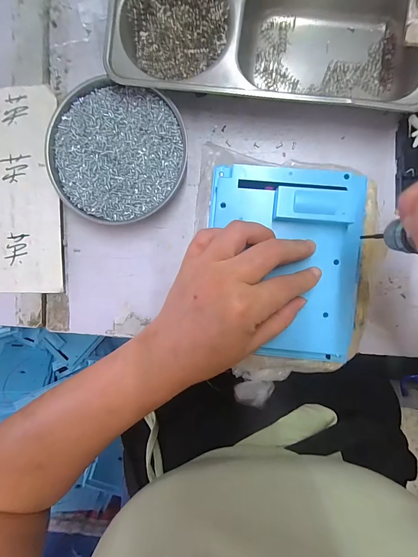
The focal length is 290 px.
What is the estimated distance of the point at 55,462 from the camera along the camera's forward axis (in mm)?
227

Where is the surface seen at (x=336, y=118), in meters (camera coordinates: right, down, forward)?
(0.123, -0.155, 0.282)

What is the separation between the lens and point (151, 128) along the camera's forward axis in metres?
0.281

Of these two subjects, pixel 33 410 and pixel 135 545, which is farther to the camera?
pixel 33 410

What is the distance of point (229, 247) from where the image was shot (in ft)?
0.686

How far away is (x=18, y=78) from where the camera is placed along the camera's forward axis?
0.981 ft

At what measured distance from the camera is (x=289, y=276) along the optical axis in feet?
0.709

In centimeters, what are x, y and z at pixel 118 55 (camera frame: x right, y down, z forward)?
(-8.1, -19.8, 25.9)

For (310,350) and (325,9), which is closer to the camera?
(310,350)

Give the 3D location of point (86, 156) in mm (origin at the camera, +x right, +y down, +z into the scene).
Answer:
(-121, -121, 288)

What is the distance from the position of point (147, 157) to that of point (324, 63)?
191 millimetres

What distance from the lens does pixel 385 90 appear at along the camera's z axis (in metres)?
0.272

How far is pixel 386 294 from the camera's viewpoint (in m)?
0.290

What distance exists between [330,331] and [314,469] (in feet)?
0.352

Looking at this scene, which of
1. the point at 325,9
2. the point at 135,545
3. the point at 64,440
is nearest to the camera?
the point at 135,545

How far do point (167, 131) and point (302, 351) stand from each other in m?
0.236

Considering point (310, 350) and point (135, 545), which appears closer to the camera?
point (135, 545)

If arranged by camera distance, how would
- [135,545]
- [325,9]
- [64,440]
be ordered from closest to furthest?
1. [135,545]
2. [64,440]
3. [325,9]

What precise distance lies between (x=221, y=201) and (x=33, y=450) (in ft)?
0.804

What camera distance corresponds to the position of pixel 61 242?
1.007 ft

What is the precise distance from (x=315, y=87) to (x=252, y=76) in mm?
61

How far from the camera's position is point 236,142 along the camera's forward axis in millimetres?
293

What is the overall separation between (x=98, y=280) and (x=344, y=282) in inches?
9.65
